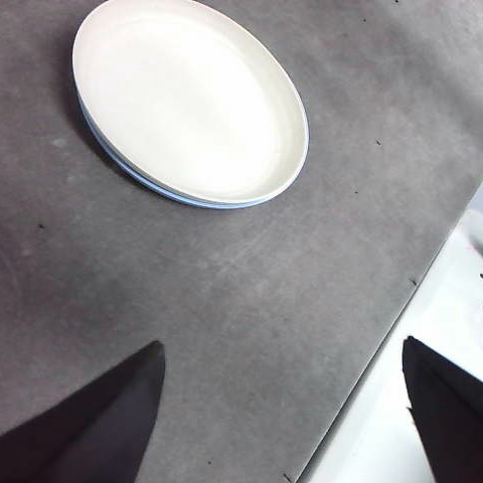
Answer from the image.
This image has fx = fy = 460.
Please say distance from gripper finger tip until the blue plate @ (x=122, y=166). Measure in millimetres. Answer: Estimated at 268 mm.
Looking at the image, is the white plate @ (x=189, y=99) situated on the gripper's left or right? Answer: Should be left.
What's the z-distance of the white plate @ (x=189, y=99) from the camera in millimetres? Answer: Maybe 408 mm.
